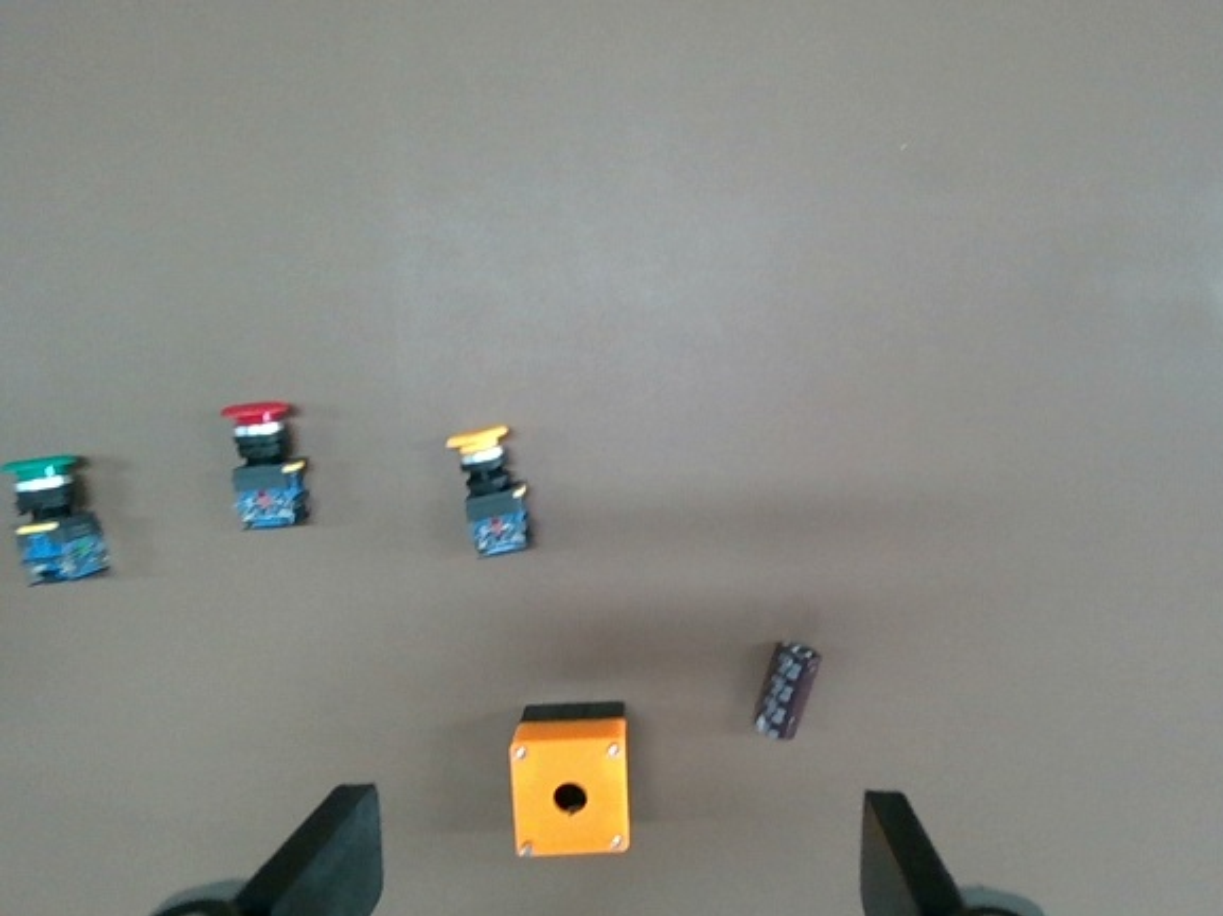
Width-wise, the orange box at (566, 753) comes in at 72 millimeters.
